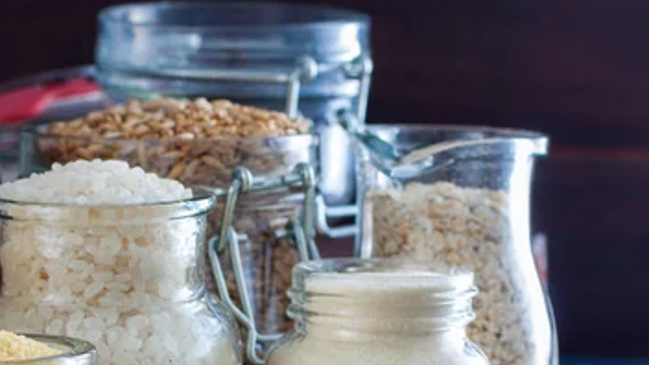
Please tell me the depth of the glass jar rim seen at x=172, y=141 as seen from the camera.
=> ~29 inches
Report the depth value at the glass jar with oat grain seen at x=255, y=231.
=> ~29 inches
So which is further, the point at x=229, y=74 or the point at x=384, y=340?
=> the point at x=229, y=74
For this image, determine the depth of the point at x=375, y=308.
=> ~27 inches
How far are the point at x=375, y=308 and the glass jar rim seen at x=172, y=141 from each other?
=> ~3 inches
How far off is the point at x=70, y=253 from whoever took this picture?
=> ~26 inches
